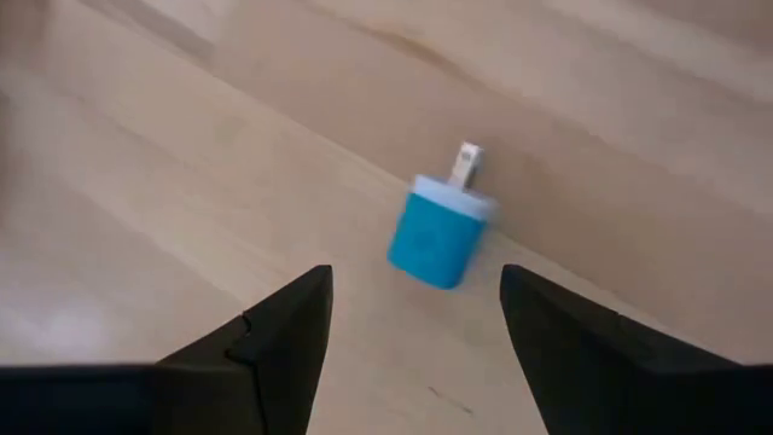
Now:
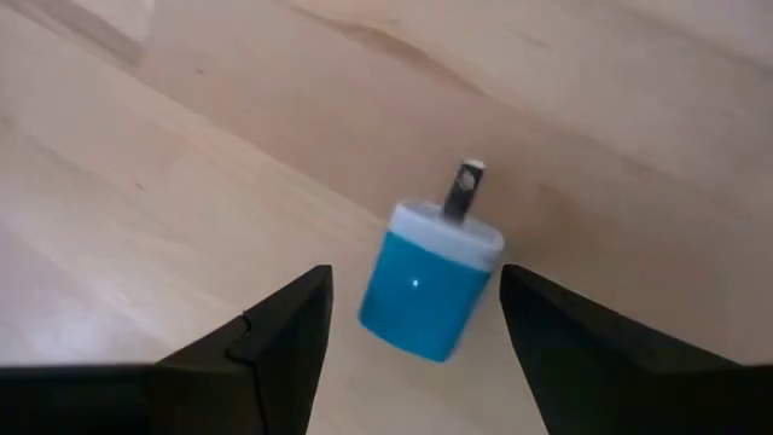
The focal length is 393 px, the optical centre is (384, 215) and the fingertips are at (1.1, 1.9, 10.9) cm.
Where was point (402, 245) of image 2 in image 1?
[421, 203]
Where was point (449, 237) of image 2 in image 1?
[455, 196]
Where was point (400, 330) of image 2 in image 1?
[419, 266]
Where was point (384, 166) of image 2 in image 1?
[408, 145]
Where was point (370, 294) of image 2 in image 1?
[396, 241]
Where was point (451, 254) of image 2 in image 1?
[456, 207]
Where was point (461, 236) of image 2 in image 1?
[465, 195]
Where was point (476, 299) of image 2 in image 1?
[476, 242]
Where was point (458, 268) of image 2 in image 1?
[462, 218]
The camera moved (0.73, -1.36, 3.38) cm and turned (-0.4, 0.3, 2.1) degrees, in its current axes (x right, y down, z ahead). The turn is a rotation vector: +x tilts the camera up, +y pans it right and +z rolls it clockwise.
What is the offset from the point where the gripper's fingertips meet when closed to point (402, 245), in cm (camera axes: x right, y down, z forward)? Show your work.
Same point in image 1: (421, 203)
Lens distortion: small
Corrected for the turn = (421, 203) rotated by (0.4, -0.3, -2.1) degrees = (418, 199)
Shift in y = 199 − 245 = -46 px
Pixels from centre = 199 − 215 = -16 px
Depth = (focal length × move down − pixels from centre × move ahead) ÷ shift = (393 × (-1.36) − (-16) × 3.38) ÷ (-46) = (-534.48 − (-54.08)) ÷ (-46) = -480.4 ÷ (-46) = 10.4 cm
Right of the camera = (x − centre x) × depth ÷ focal length = (402 − 384) × 10.4 ÷ 393 = 0.5 cm
Down from the camera = (y − centre y) × depth ÷ focal length = (245 − 215) × 10.4 ÷ 393 = 0.8 cm
From the fingertips = (right, down, depth) − fingertips = (0.5, 0.8, 10.4) − (1.1, 1.9, 10.9) = (-0.6, -1.1, -0.5) cm
Between the fingers? maybe
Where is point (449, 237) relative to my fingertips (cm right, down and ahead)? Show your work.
Same point in image 1: (455, 196)
Lens distortion: small
Corrected for the turn = (455, 196) rotated by (0.4, -0.3, -2.1) degrees = (452, 191)
Shift in y = 191 − 237 = -46 px
Pixels from centre = 191 − 215 = -24 px
Depth = (focal length × move down − pixels from centre × move ahead) ÷ shift = (393 × (-1.36) − (-24) × 3.38) ÷ (-46) = (-534.48 − (-81.12)) ÷ (-46) = -453.36 ÷ (-46) = 9.9 cm
Right of the camera = (x − centre x) × depth ÷ focal length = (449 − 384) × 9.9 ÷ 393 = 1.6 cm
Down from the camera = (y − centre y) × depth ÷ focal length = (237 − 215) × 9.9 ÷ 393 = 0.6 cm
From the fingertips = (right, down, depth) − fingertips = (1.6, 0.6, 9.9) − (1.1, 1.9, 10.9) = (0.5, -1.3, -1.0) cm
Between the fingers? maybe
